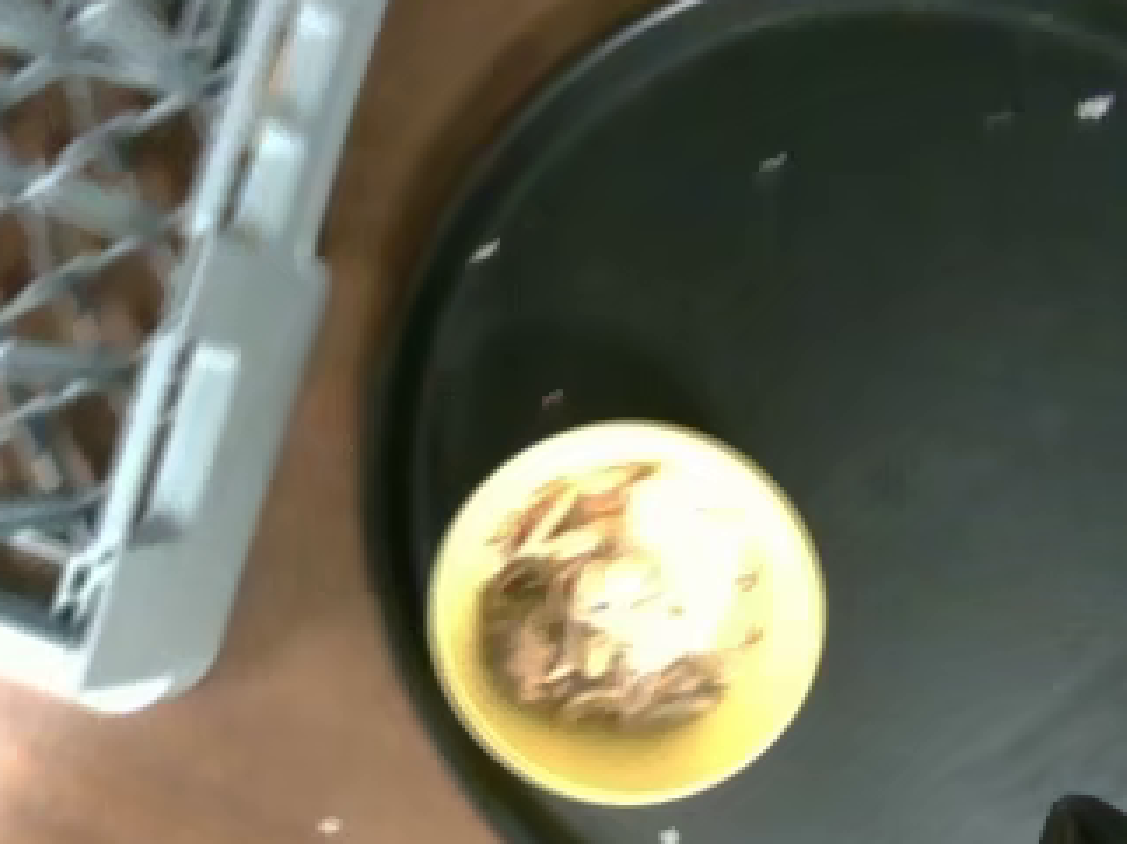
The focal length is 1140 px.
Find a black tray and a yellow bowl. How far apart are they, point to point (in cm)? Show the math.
Black tray: pixel (932, 222), depth ≈ 39.4 cm
Yellow bowl: pixel (614, 768), depth ≈ 37.9 cm
Gap across the image ≈ 21.7 cm
Depth gap = 39.4 − 37.9 = 1.5 cm
Total distance = √(gap across the image² + depth gap²) = √(21.7² + 1.5²) = 21.8 cm
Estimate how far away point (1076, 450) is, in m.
0.387
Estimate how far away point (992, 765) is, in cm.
39.1
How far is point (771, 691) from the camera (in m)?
0.372
